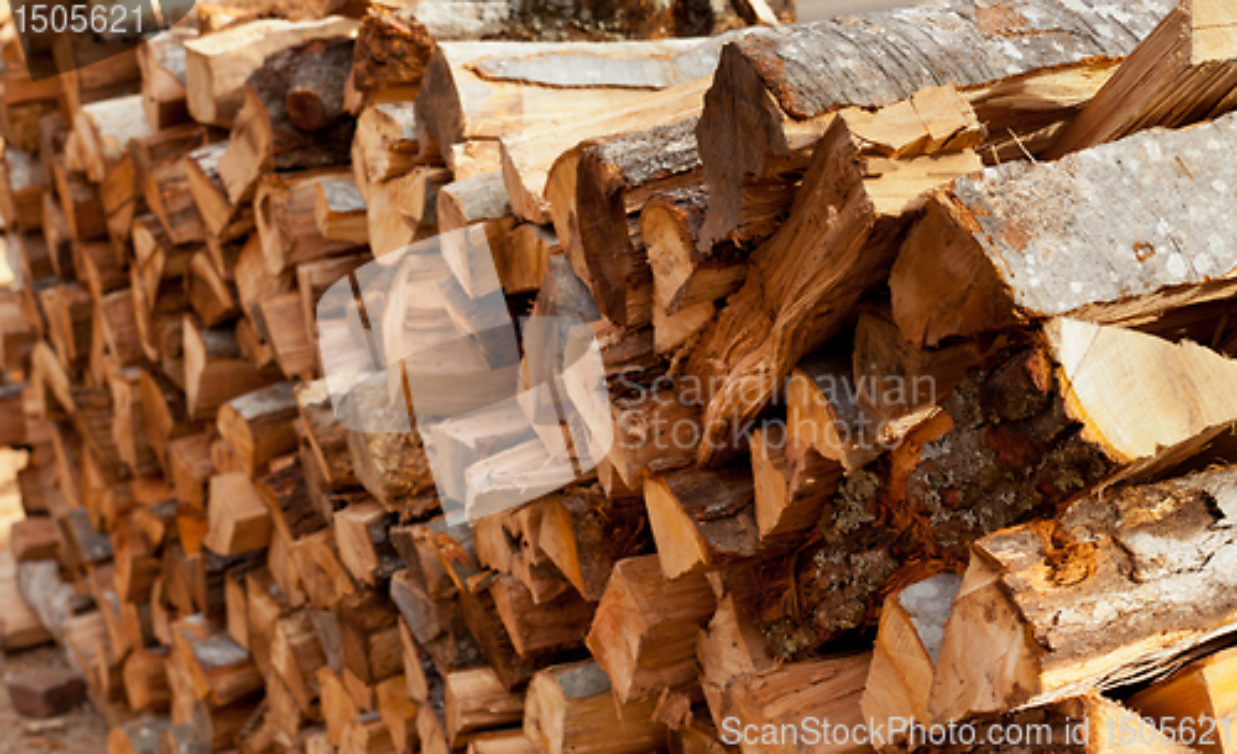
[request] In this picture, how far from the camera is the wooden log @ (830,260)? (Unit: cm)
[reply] 90.3 cm.
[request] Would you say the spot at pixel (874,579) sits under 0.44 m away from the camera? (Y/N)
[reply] N.
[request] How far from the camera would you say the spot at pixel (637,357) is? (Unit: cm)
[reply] 107.8 cm.
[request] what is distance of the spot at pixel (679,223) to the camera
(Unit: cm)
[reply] 97.8 cm.
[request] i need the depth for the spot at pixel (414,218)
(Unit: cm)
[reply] 131.4 cm.
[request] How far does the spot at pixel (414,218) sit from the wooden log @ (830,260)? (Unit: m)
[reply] 0.503 m.
